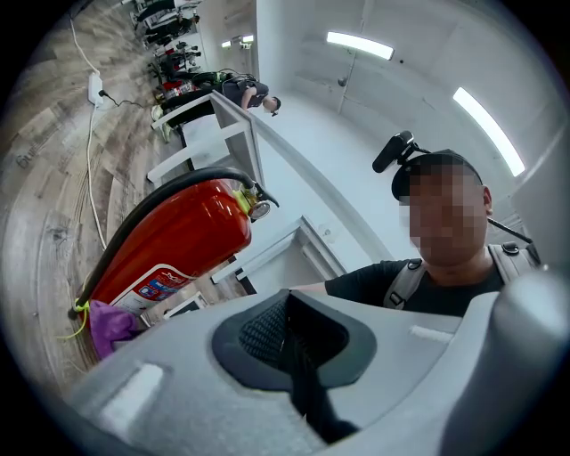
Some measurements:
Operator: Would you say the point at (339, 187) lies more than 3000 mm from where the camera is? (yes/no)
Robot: No
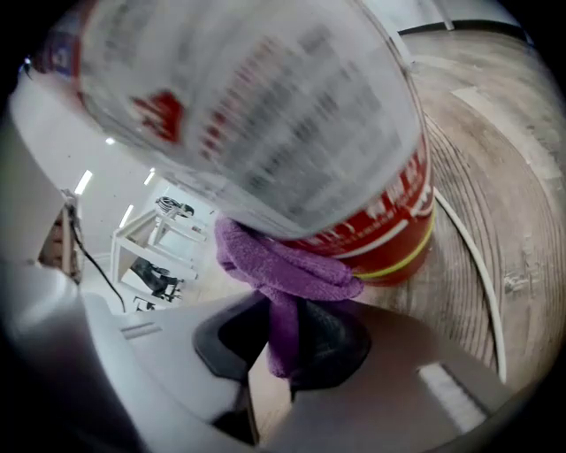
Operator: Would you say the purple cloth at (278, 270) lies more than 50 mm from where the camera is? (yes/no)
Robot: Yes
